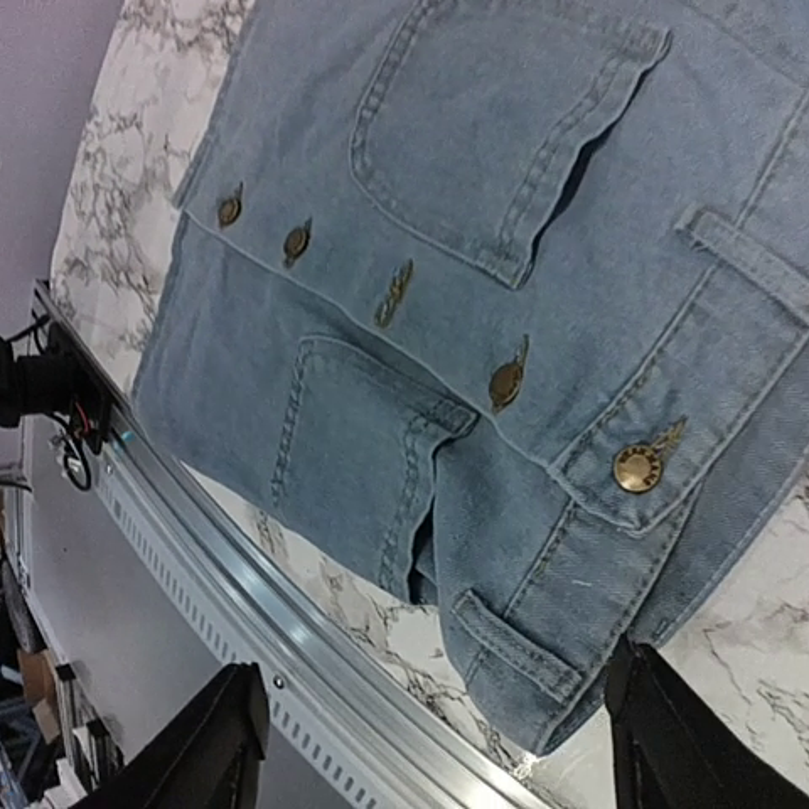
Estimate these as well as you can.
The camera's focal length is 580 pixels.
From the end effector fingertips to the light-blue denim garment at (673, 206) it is 174 mm.
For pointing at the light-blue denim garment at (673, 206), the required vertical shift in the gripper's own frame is up.
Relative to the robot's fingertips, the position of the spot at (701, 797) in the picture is lower.
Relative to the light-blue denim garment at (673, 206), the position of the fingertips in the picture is lower.
